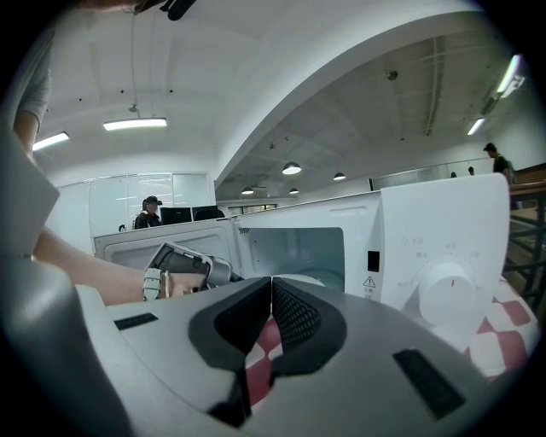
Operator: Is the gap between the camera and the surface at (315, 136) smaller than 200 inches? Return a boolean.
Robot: true
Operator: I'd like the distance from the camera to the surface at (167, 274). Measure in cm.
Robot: ~10.8 centimetres
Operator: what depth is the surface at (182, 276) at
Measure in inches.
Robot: ~4.7 inches
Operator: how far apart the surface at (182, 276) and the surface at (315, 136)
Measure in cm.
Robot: ~464.1 centimetres
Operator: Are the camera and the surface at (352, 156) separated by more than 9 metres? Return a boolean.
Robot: false
